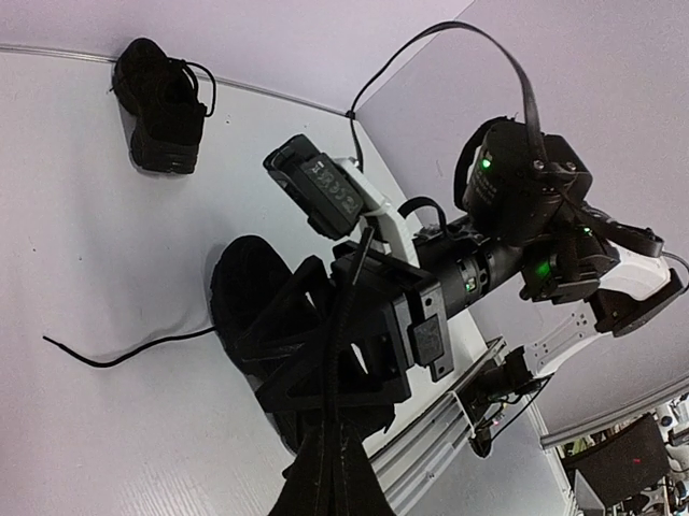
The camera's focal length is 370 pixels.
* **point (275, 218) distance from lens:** 55.7 cm.
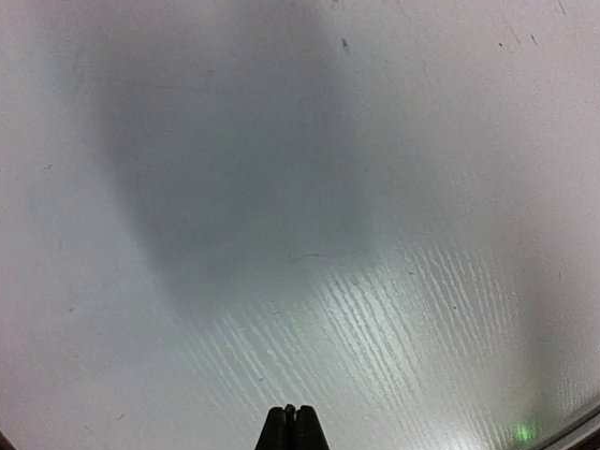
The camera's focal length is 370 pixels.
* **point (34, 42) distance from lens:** 14.6 cm.
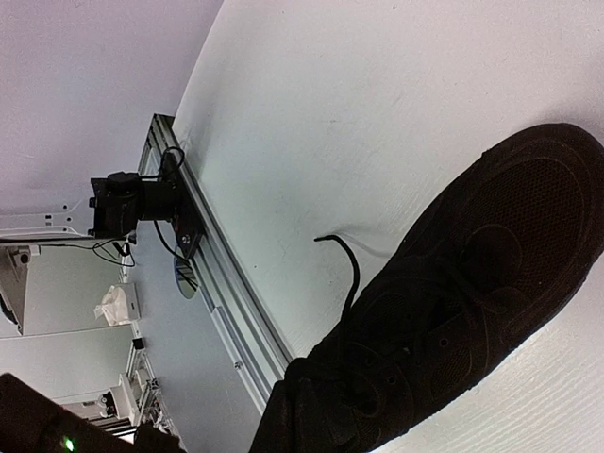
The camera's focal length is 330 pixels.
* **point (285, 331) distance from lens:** 34.0 cm.
